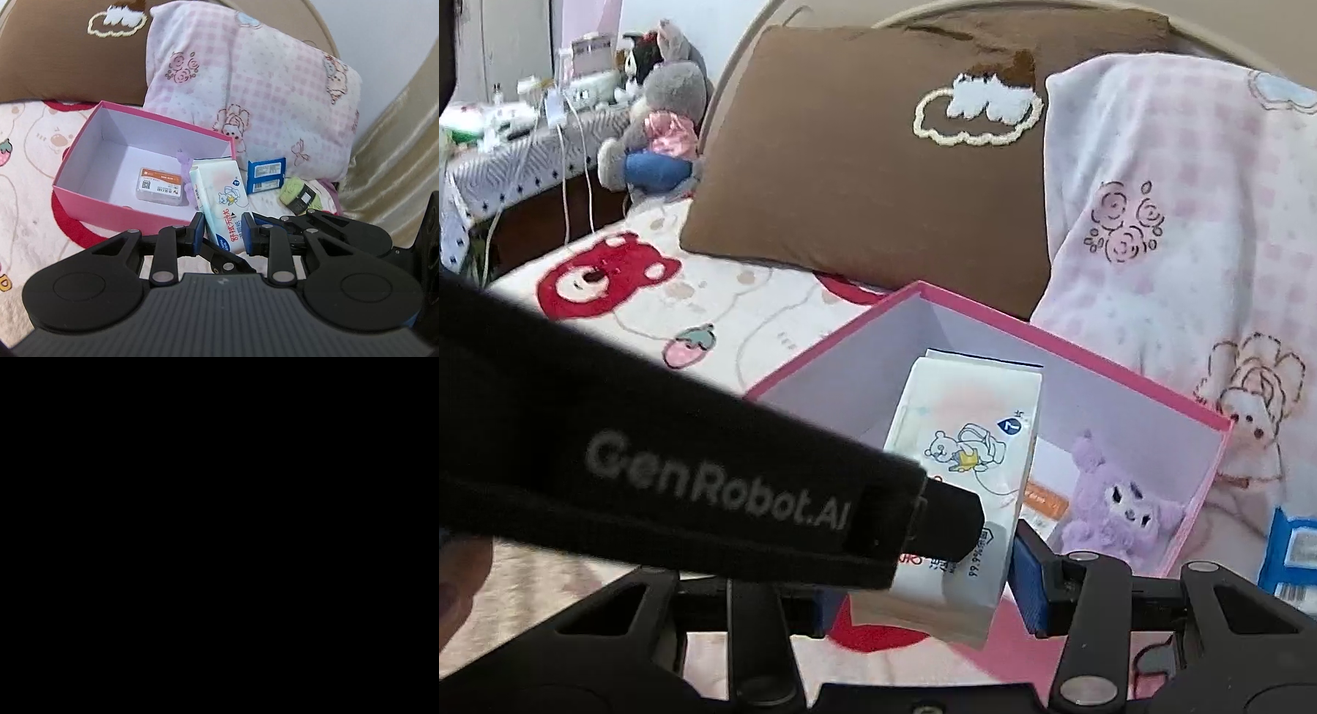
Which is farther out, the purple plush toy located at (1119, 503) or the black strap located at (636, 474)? the purple plush toy
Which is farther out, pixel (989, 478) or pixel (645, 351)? pixel (645, 351)
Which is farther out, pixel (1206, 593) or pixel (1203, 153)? pixel (1203, 153)
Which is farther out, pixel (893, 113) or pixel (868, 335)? pixel (893, 113)
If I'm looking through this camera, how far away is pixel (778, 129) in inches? 27.6 inches
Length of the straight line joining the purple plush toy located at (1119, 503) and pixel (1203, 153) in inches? 11.3 inches
